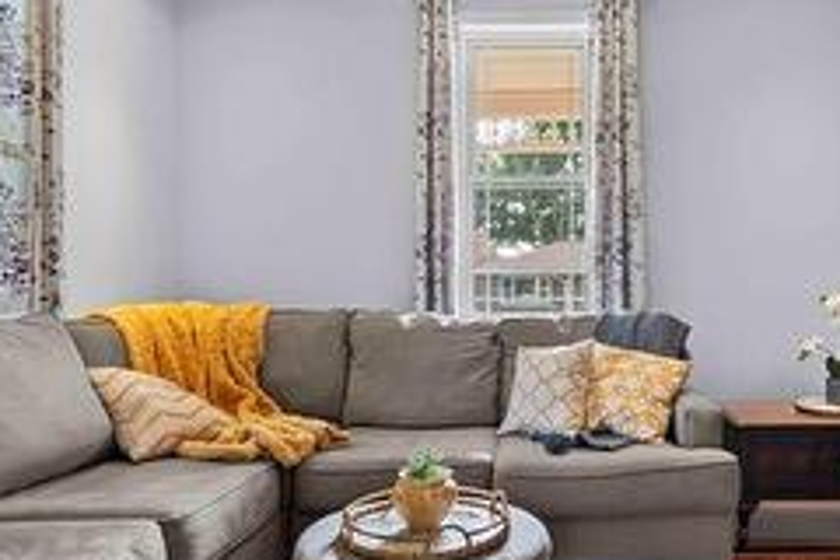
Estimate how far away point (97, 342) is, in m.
2.933
